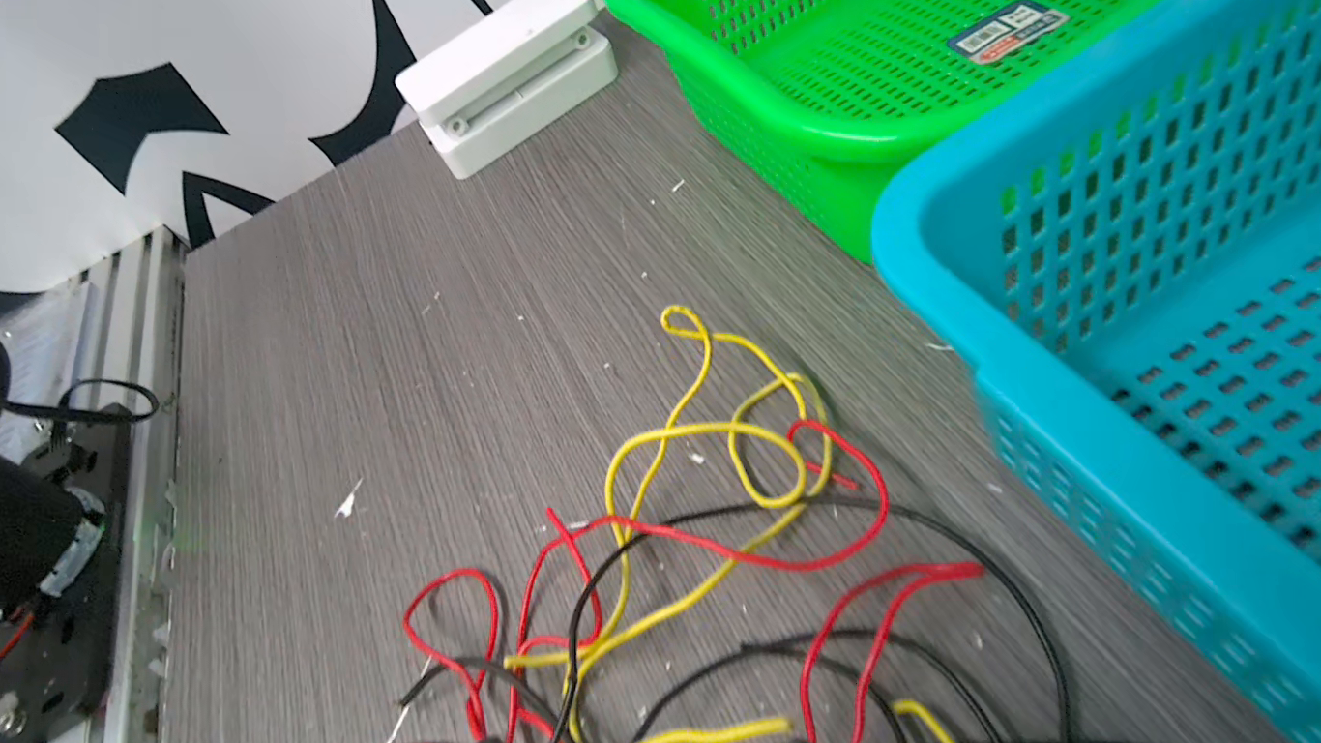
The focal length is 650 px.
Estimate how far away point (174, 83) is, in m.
0.497
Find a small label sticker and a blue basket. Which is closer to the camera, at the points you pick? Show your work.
Small label sticker: at (1018, 22), depth: about 35.9 cm
Blue basket: at (1257, 260), depth: about 24.3 cm
Compare the depths: 24.3 < 35.9
Answer: blue basket
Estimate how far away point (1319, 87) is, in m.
0.218
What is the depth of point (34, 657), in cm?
31.2
